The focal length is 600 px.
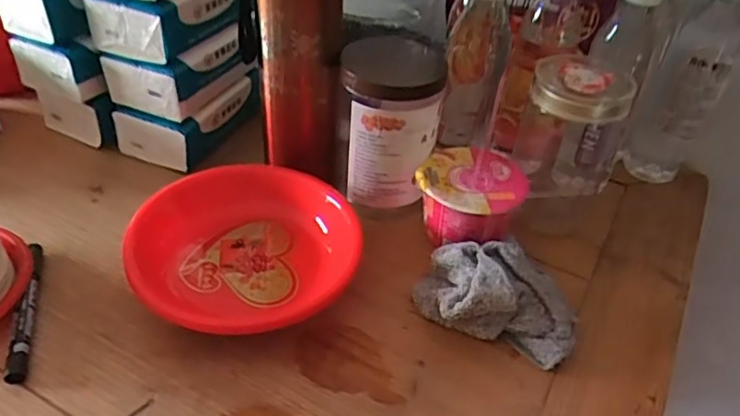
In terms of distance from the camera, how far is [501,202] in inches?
20.86

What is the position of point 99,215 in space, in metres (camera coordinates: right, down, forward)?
(-0.256, 0.007, 0.572)

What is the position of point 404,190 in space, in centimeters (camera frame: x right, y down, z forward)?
(3.3, -1.7, 58.1)

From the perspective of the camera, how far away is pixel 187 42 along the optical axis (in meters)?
0.595

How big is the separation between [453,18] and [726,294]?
0.490 m

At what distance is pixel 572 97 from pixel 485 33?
0.348 ft

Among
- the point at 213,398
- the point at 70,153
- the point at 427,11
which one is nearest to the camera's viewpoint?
the point at 213,398

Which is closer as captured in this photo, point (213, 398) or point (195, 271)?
point (213, 398)

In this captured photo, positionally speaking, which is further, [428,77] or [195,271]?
[428,77]

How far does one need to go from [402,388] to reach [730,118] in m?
0.466

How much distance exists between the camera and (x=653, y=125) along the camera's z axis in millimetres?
709

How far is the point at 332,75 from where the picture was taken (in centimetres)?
55.0

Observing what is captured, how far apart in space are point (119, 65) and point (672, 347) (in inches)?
22.25

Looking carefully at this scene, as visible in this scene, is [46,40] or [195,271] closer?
[195,271]

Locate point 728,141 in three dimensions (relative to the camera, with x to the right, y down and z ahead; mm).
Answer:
(392, -73, 660)

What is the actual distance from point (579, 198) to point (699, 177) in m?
0.196

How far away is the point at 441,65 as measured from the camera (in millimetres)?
581

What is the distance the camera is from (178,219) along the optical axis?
1.627ft

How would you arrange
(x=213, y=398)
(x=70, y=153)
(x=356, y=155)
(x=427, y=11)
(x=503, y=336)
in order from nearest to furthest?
(x=213, y=398) < (x=503, y=336) < (x=356, y=155) < (x=70, y=153) < (x=427, y=11)

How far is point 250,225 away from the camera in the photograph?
1.813 feet

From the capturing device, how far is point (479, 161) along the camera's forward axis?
569 mm

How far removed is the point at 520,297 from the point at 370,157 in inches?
7.10

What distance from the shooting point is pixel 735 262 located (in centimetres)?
74.4
